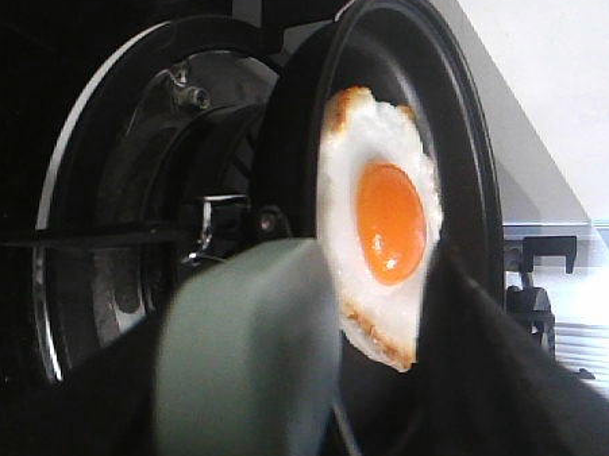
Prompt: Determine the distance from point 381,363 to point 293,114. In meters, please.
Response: 0.110 m.

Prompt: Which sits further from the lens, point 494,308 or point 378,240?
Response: Point 378,240.

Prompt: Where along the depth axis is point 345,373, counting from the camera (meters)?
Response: 0.222 m.

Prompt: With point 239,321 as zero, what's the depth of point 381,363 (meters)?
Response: 0.157 m.

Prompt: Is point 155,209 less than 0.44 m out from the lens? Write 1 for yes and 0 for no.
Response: 1

